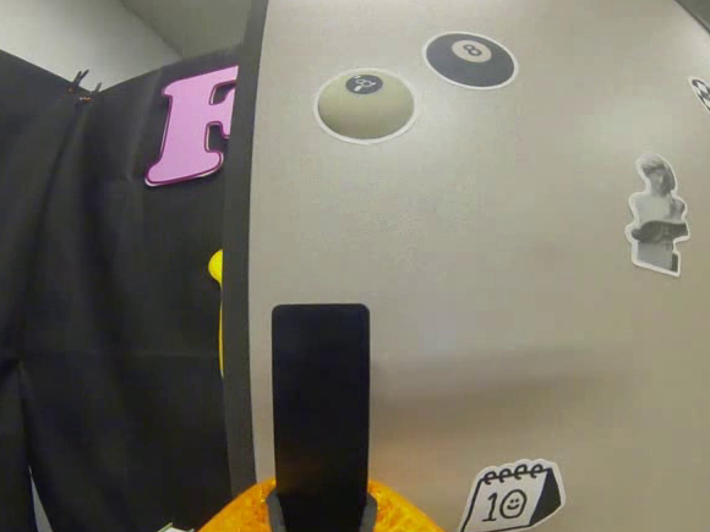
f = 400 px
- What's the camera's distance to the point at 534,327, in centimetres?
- about 13.7 cm
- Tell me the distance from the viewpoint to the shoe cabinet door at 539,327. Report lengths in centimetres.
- about 13.7 cm
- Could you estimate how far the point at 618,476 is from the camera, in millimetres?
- about 122 mm
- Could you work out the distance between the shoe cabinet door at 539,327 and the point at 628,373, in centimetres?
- about 4.9 cm
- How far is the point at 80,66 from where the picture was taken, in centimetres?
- about 110.9 cm
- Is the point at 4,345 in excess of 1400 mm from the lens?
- no
